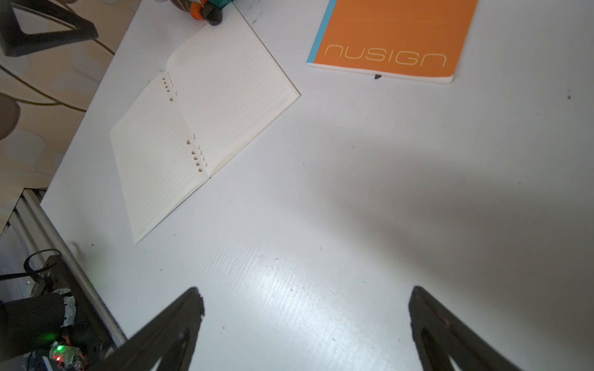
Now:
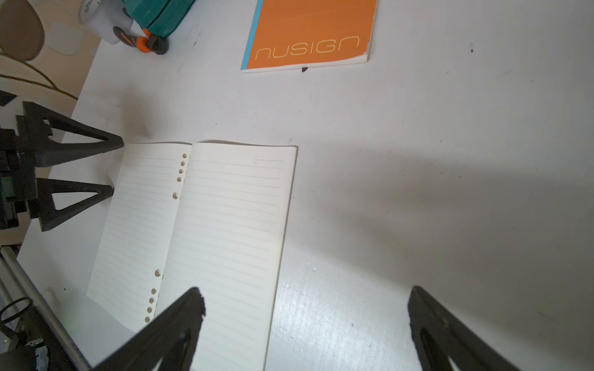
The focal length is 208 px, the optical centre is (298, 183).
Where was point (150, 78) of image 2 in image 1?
[201, 49]
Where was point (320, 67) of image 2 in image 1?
[397, 78]
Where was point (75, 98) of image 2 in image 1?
[112, 53]
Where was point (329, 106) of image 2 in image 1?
[401, 122]
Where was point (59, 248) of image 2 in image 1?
[88, 204]
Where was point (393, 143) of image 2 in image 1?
[467, 176]
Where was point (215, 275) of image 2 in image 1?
[258, 266]
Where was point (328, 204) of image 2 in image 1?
[388, 222]
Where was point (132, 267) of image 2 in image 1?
[169, 239]
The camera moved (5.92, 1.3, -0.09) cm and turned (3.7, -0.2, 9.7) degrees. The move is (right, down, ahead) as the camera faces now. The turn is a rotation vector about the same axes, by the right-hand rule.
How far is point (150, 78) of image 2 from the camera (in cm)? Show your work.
Match in image 1: (201, 49)
Lens distortion: small, but non-square pixels can throw off triangulation
Estimated depth ≈ 33.1 cm
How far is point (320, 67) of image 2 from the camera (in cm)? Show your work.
Match in image 1: (397, 78)
Lens distortion: small, but non-square pixels can throw off triangulation
Estimated depth ≈ 21.5 cm
